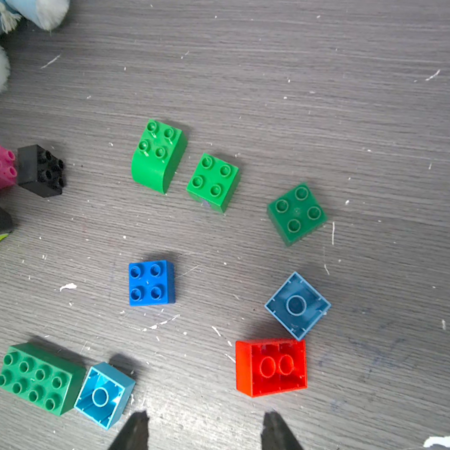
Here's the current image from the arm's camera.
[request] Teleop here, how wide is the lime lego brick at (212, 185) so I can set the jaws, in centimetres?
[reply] about 3.3 cm
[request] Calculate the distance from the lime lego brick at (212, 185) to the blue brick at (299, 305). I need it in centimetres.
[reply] about 10.3 cm
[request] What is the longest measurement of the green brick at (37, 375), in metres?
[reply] about 0.068 m
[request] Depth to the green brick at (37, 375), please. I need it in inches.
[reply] about 9.1 in
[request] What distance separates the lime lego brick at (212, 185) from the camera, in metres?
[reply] about 0.218 m
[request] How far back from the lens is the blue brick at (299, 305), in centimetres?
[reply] about 19.8 cm
